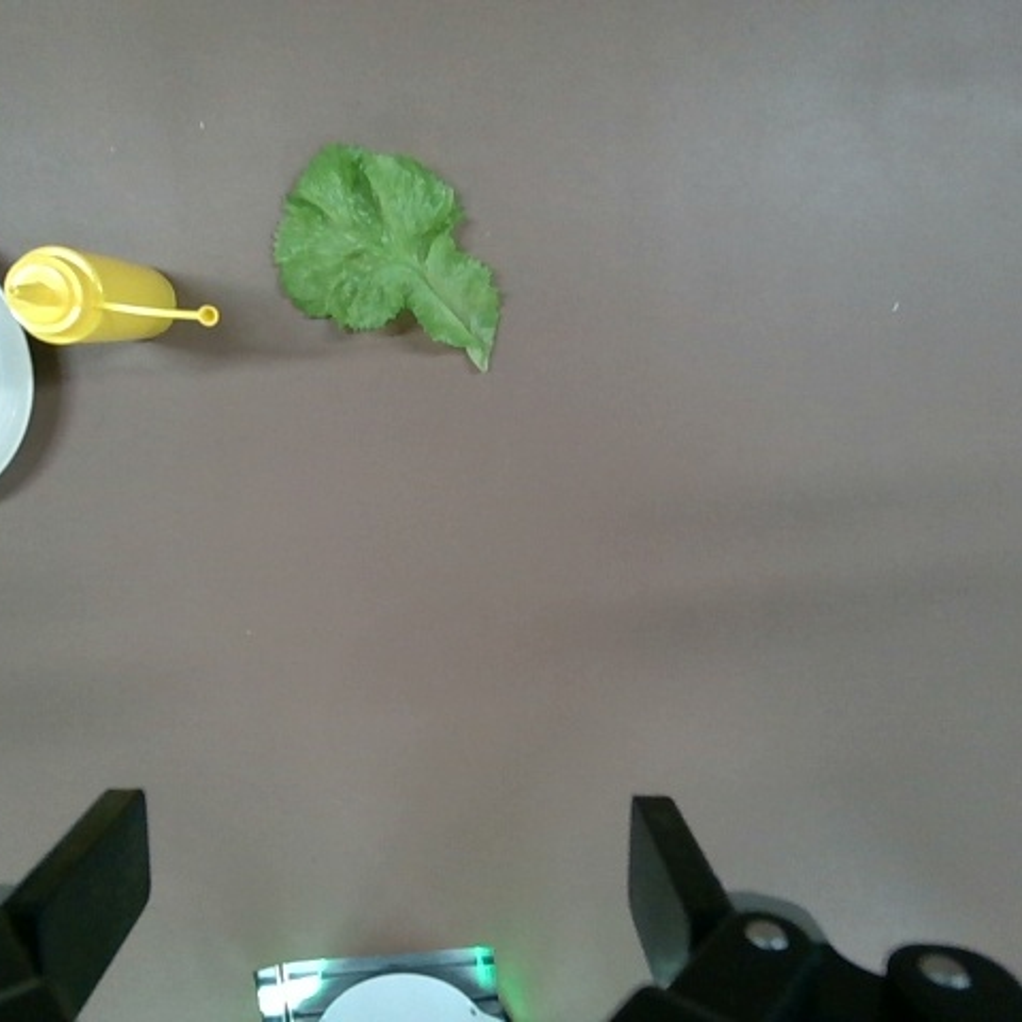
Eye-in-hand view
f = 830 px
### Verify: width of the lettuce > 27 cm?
No.

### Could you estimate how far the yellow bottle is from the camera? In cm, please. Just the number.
40

